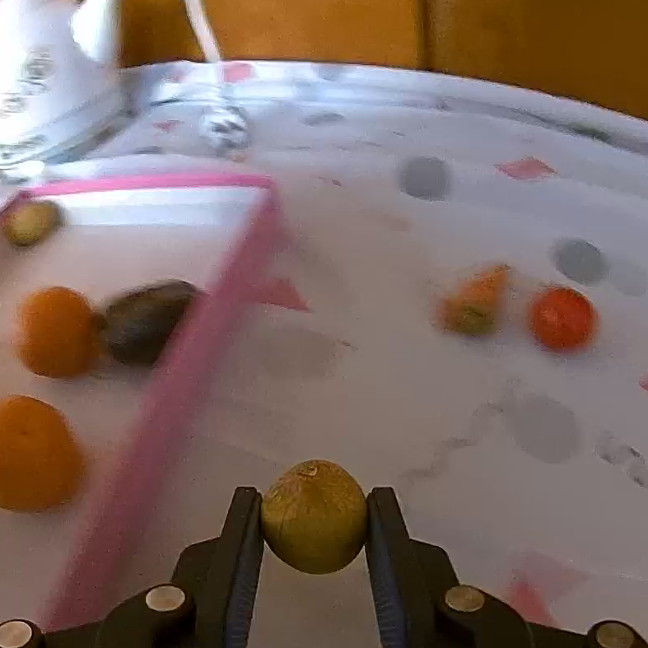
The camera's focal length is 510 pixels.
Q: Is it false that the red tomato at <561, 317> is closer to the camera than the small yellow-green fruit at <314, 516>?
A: yes
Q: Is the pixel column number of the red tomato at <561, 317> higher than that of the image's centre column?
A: yes
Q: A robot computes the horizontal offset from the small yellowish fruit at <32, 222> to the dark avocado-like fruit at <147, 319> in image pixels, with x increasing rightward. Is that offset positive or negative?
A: positive
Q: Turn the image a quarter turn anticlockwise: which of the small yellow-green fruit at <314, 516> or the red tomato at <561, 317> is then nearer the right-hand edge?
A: the small yellow-green fruit
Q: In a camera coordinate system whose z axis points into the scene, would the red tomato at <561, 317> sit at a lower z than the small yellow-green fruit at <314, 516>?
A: no
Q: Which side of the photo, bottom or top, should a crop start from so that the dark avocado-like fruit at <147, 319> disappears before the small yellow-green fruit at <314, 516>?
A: top
